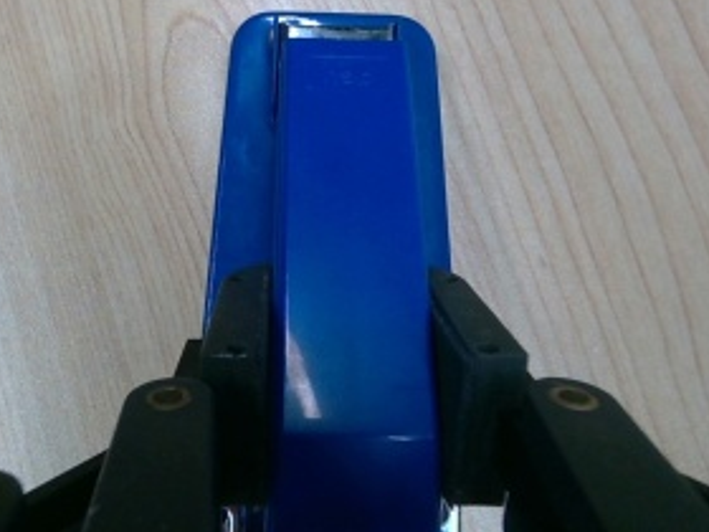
The additional distance from the camera to the point at (100, 310), beyond the point at (608, 452), is 6.3 cm.
In this photo, of the point at (381, 16) and the point at (553, 525), the one closer to the camera is the point at (553, 525).
The camera depth at the point at (652, 181) is 14.5 cm.
Straight-line distance, the point at (558, 57) to the point at (695, 447): 10.0 cm.
